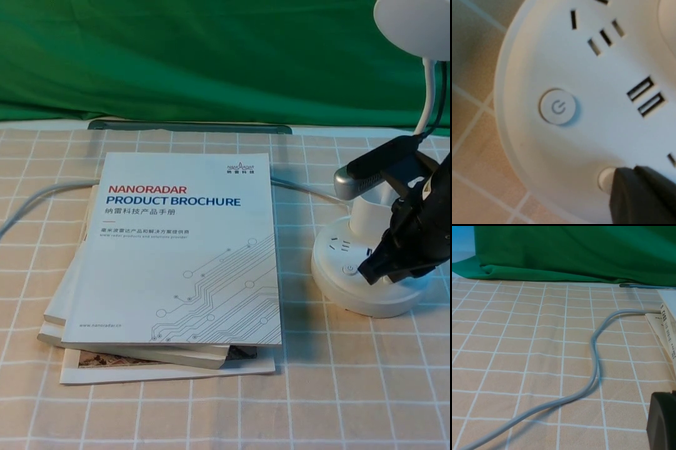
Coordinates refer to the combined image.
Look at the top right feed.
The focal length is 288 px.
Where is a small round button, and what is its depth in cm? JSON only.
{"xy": [605, 179], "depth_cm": 12.6}
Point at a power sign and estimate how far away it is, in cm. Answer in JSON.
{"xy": [557, 106], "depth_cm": 11.9}
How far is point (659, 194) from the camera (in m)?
0.091
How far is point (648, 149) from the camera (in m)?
0.127
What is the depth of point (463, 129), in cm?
15.1
